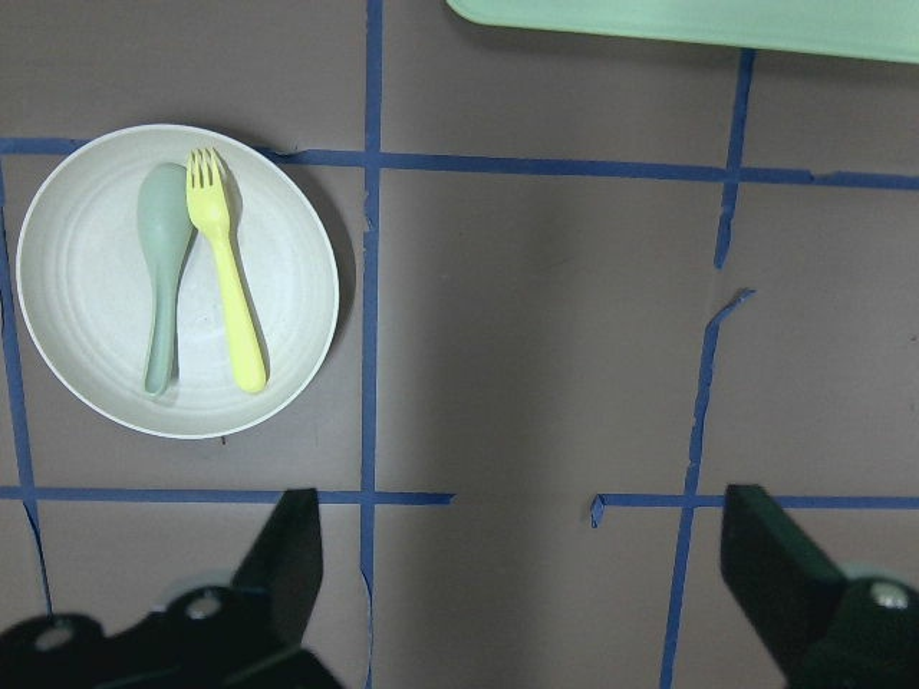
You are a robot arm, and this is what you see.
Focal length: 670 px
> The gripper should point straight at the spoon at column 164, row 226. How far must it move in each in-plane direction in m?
0.210 meters left and 0.056 meters up to line up with the spoon at column 164, row 226.
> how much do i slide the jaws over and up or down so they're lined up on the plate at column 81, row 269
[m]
0.272 meters left and 0.028 meters up to line up with the plate at column 81, row 269.
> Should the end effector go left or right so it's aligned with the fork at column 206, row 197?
Confirmed: left.
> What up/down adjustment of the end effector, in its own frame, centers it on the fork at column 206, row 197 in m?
Target offset 0.073 meters up.
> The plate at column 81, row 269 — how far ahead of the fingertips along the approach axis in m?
Around 0.283 meters forward.
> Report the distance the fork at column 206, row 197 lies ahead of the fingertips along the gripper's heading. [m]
Roughly 0.271 meters.
